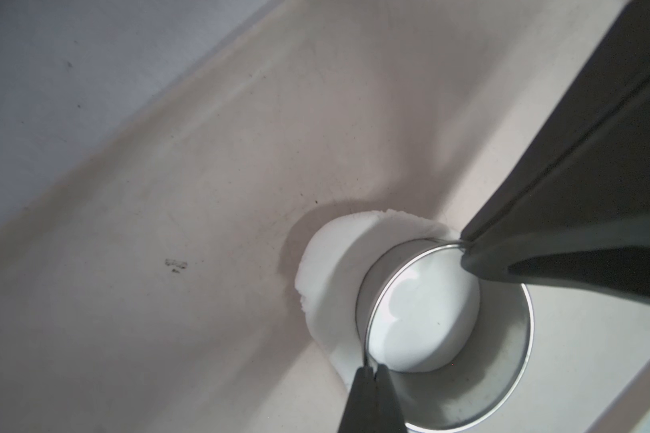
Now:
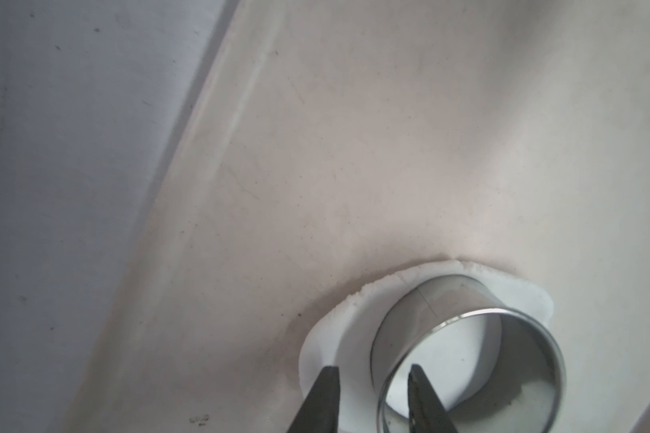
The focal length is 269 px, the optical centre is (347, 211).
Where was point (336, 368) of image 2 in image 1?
on the gripper
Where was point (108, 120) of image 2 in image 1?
out of view
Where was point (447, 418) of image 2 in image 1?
on the gripper
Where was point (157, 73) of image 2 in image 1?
out of view
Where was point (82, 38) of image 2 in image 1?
out of view
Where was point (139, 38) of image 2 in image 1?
out of view
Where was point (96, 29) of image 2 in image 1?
out of view
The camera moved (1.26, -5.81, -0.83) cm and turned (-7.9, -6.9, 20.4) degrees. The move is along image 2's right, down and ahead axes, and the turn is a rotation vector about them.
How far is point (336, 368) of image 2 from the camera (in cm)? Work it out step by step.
Same point in image 1: it moves with the camera, so can't triangulate
Depth by eye ≈ 8.7 cm
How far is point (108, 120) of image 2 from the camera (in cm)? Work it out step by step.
Same point in image 1: out of view, so can't triangulate
Depth by eye ≈ 9.4 cm
